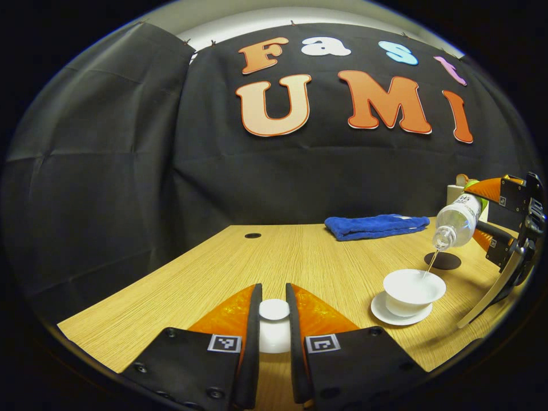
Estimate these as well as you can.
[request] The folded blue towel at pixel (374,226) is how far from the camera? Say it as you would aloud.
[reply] Four hundred ninety-three millimetres
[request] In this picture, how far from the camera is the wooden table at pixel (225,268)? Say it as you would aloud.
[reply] Three hundred sixty-four millimetres
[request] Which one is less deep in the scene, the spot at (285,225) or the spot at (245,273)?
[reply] The spot at (245,273)
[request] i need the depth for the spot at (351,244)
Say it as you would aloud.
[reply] Four hundred sixty-two millimetres
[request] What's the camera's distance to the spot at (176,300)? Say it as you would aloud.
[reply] Two hundred twenty-six millimetres
